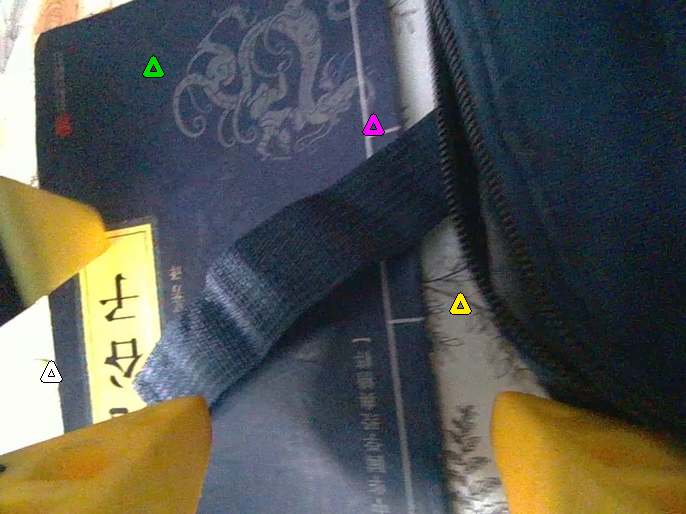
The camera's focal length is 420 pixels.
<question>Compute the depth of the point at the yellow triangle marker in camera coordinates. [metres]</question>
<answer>About 0.107 metres.</answer>
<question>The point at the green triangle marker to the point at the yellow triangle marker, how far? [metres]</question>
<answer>About 0.138 metres.</answer>
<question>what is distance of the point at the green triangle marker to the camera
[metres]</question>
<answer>About 0.154 metres.</answer>
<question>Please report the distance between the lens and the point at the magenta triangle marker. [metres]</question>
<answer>About 0.120 metres.</answer>
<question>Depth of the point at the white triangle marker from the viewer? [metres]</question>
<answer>About 0.184 metres.</answer>
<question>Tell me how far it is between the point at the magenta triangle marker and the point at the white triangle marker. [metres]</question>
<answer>About 0.177 metres.</answer>
